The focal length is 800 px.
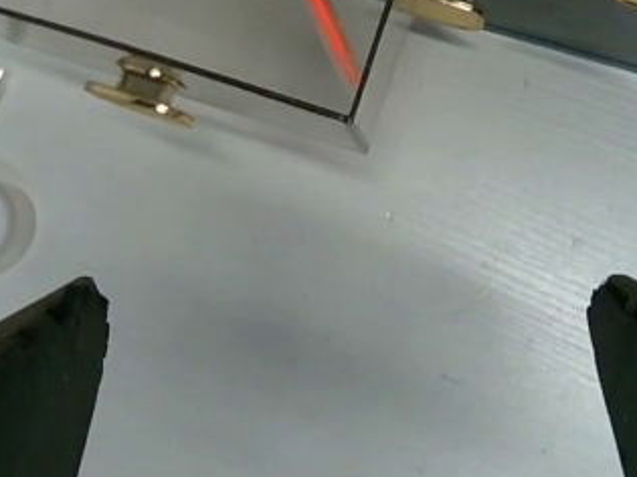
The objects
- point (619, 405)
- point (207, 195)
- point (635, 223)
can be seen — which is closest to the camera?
point (619, 405)

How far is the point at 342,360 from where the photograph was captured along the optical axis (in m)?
0.384

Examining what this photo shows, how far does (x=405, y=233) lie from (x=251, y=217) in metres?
0.076

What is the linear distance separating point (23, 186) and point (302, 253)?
151 millimetres

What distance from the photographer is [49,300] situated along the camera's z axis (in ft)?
0.437

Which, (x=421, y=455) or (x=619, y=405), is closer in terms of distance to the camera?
(x=619, y=405)

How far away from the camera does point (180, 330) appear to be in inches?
15.66

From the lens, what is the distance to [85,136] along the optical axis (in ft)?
1.354

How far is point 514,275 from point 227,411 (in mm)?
151

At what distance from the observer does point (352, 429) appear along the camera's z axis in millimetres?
381

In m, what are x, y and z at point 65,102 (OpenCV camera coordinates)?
(-0.132, -0.071, 0.416)

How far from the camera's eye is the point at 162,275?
401 mm

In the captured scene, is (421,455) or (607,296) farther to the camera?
(421,455)

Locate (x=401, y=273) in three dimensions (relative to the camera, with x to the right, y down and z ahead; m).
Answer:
(0.040, 0.017, 0.383)

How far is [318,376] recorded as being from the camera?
1.265 ft

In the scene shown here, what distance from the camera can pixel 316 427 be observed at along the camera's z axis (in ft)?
1.259

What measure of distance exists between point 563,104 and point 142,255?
0.722 ft

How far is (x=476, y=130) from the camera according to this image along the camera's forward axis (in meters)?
0.382

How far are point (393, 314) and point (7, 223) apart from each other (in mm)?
202

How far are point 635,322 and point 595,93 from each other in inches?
10.85

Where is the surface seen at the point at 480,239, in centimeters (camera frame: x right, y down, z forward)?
(7.7, 0.0, 37.8)

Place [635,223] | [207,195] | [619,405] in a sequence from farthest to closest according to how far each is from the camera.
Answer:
[207,195] → [635,223] → [619,405]

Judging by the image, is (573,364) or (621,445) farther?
(573,364)
